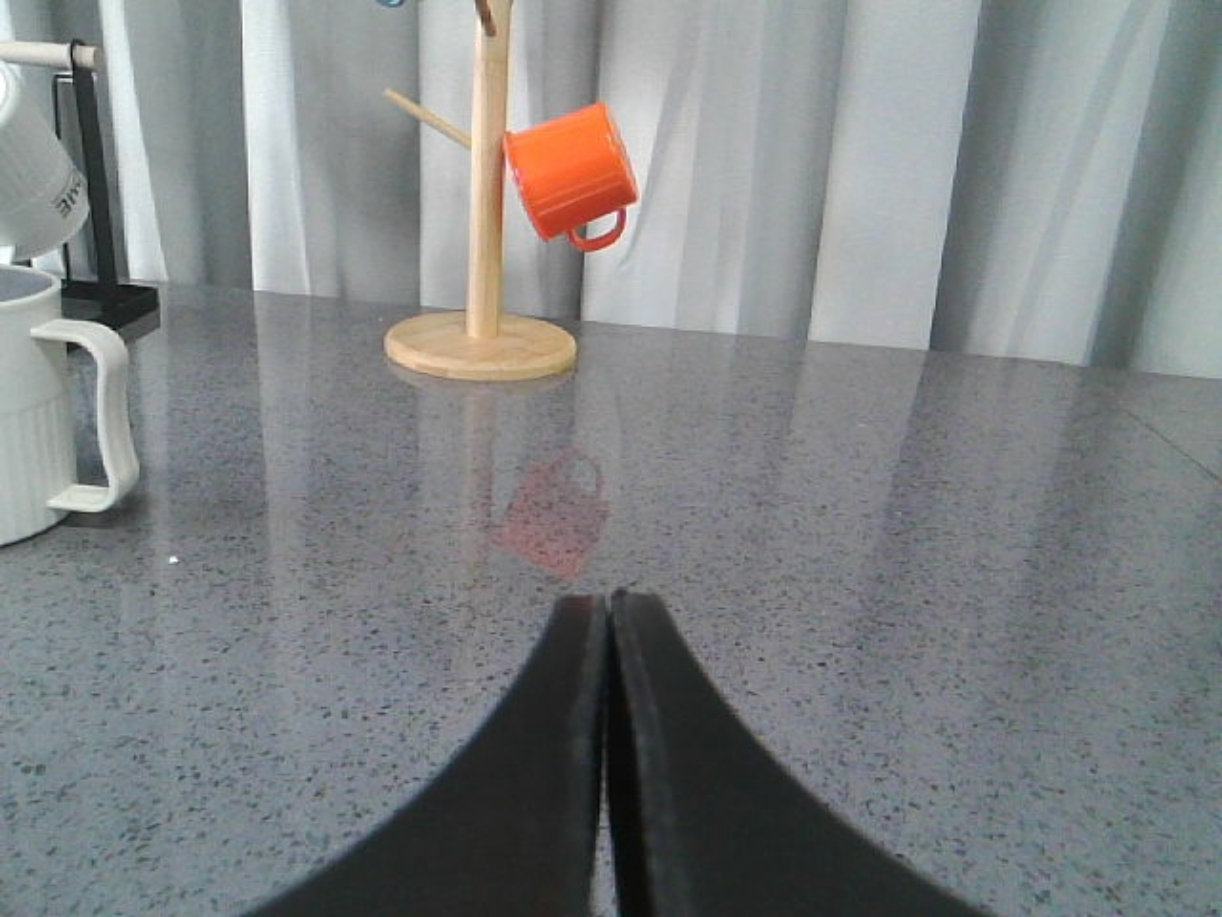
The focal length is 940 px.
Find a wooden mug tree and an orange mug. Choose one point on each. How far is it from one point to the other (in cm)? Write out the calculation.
Wooden mug tree: at (482, 344), depth ≈ 63.5 cm
Orange mug: at (569, 172), depth ≈ 57.9 cm
Gap in the image plane ≈ 11.7 cm
Depth gap = 63.5 - 57.9 = 5.6 cm
Straight-line distance = √(gap in the image plane² + depth gap²) = √(11.7² + 5.6²) = 13.0 cm
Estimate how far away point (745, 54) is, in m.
0.683
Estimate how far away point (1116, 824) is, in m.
0.274
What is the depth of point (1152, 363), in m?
0.764
